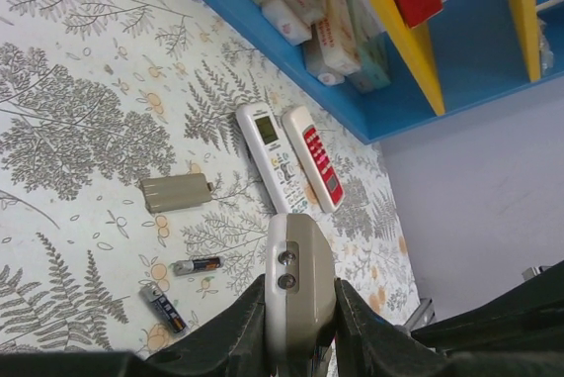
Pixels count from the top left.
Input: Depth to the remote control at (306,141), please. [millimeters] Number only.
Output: 458
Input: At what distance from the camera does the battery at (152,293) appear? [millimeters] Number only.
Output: 248
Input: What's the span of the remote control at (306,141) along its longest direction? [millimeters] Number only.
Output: 130
